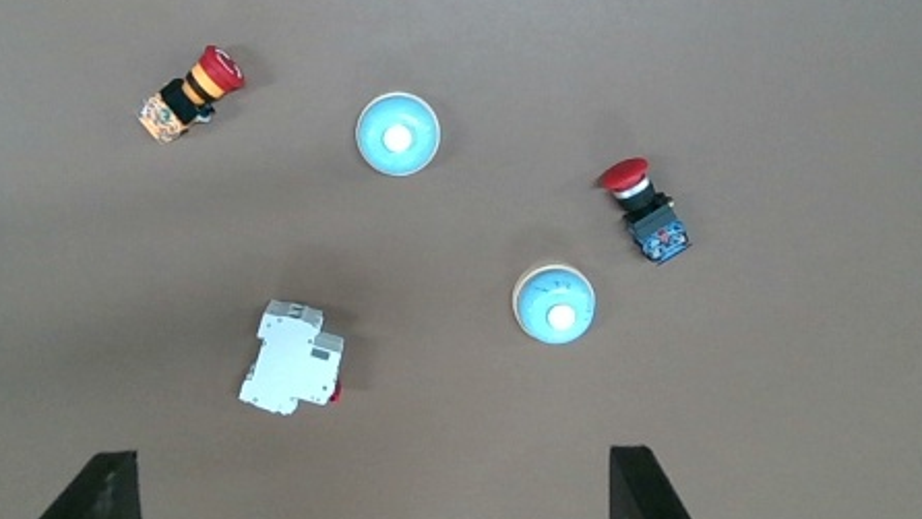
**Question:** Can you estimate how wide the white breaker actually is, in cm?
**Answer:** ~6.3 centimetres

